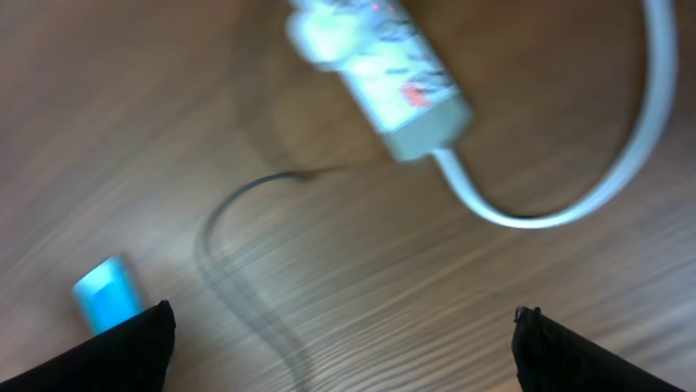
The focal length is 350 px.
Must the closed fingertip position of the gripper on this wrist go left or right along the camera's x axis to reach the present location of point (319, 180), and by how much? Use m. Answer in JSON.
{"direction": "left", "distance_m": 0.024}

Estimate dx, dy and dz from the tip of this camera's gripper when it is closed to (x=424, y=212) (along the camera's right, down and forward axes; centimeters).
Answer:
(7.2, -1.9, 22.1)

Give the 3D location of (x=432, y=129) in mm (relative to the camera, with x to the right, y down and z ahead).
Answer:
(74, -55, 295)

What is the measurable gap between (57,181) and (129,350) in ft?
1.545

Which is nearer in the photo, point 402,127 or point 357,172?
point 402,127

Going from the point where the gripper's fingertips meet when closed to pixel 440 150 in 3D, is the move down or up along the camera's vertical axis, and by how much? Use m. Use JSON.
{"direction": "up", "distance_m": 0.073}

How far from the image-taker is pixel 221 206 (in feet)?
1.211

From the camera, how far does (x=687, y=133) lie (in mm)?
265

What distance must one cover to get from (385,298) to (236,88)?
25.8cm

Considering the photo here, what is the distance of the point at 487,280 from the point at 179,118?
13.78 inches

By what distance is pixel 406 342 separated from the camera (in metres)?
0.320

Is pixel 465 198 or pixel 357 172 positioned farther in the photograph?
pixel 357 172

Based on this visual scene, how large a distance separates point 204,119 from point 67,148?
19.6cm

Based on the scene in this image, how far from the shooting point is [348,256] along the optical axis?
0.334 m

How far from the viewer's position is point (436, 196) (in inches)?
12.31

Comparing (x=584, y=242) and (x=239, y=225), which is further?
(x=239, y=225)

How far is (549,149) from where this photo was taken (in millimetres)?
289

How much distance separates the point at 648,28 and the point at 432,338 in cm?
30.4

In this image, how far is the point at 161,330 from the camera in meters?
0.088

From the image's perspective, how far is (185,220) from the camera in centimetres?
38.1

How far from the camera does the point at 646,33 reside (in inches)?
10.73

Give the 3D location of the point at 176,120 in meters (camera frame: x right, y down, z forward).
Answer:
(-0.183, -0.082, 0.384)

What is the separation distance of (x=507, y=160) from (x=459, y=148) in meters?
0.040

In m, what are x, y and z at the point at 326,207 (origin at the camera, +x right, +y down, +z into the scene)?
(-0.017, 0.012, 0.339)

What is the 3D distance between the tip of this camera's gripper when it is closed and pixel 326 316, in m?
0.258
